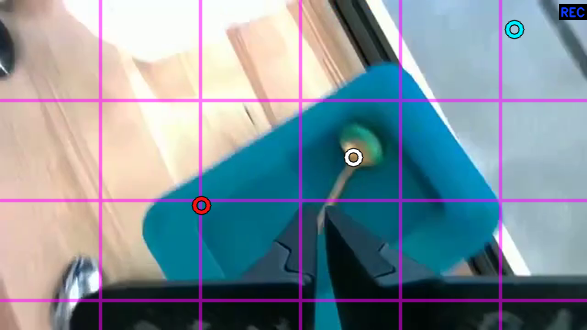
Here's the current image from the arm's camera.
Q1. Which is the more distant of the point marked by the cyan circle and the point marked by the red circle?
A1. The point marked by the cyan circle.

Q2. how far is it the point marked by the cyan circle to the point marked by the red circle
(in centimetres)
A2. Approx. 141.6 centimeters.

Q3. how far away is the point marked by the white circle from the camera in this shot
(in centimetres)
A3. Approx. 23.0 centimeters.

